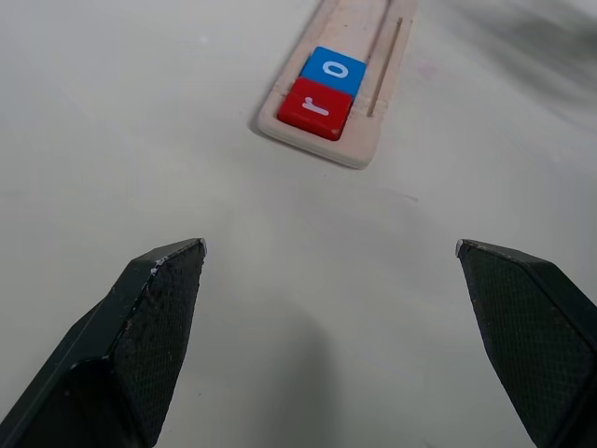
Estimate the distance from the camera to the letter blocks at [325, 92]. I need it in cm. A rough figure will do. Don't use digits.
nineteen centimetres
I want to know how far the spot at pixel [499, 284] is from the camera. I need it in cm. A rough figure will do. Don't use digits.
eight centimetres
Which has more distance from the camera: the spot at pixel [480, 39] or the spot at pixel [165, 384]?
the spot at pixel [480, 39]
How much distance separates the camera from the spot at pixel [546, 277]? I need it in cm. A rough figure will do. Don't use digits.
seven centimetres
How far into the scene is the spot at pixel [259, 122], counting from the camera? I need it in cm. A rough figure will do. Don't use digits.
seventeen centimetres
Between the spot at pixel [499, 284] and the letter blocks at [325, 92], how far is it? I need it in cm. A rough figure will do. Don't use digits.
fourteen centimetres
